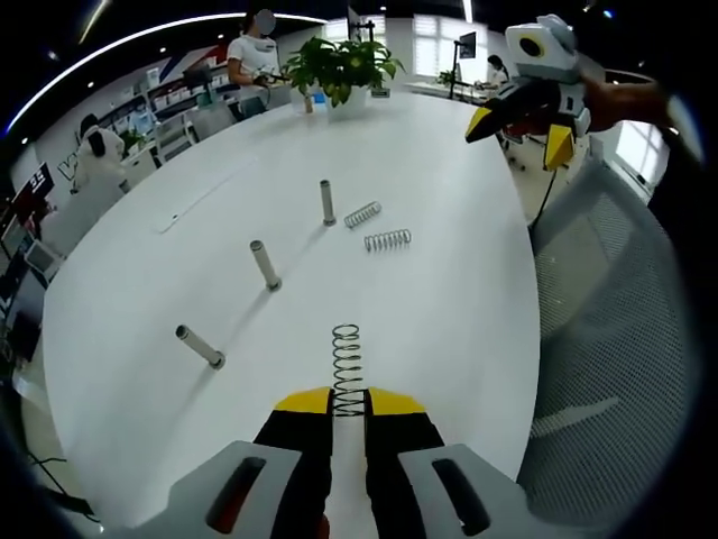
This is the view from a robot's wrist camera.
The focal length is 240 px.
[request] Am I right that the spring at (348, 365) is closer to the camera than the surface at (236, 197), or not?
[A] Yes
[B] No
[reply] A
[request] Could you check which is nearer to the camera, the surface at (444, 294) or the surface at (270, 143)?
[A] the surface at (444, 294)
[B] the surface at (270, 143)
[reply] A
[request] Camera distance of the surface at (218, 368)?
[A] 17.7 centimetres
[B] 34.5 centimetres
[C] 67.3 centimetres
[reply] A
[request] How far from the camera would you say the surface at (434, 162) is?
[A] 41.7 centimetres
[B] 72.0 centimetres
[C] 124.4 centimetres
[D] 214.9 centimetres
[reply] A
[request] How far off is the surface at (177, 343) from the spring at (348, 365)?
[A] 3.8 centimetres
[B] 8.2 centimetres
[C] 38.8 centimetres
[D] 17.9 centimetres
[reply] D
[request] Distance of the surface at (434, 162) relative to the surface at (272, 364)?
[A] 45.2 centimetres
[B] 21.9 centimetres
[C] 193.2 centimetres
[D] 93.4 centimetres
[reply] A
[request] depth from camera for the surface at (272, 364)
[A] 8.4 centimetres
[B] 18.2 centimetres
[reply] B
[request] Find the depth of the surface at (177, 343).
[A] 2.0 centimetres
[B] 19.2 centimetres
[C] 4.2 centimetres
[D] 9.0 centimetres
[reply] B
